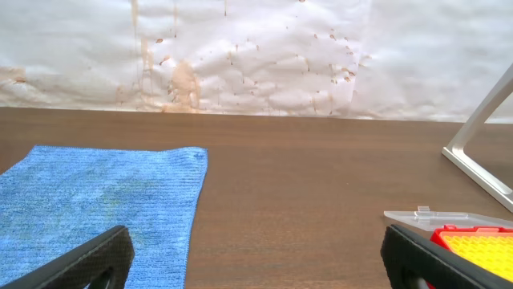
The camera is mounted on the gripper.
Is a small rightward camera yaw a good way to centre the cloth at x=88, y=200?
Answer: no
With the camera turning rightward, would whatever is at the centre of the current view leave the shot later or earlier than the cloth at x=88, y=200?
Answer: later
